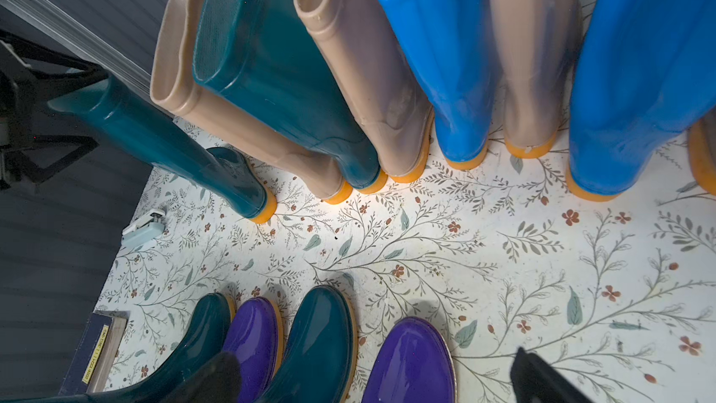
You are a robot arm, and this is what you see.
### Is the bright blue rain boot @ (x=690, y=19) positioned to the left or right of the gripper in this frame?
Right

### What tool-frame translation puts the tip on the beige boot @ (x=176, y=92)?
0.160 meters to the left, then 0.063 meters up, then 0.172 meters forward

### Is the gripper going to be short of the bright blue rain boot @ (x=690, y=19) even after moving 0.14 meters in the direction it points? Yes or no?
No

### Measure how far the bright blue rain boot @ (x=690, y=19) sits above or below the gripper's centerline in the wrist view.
0.101 meters up

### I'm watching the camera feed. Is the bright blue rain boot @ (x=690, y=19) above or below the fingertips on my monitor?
Above

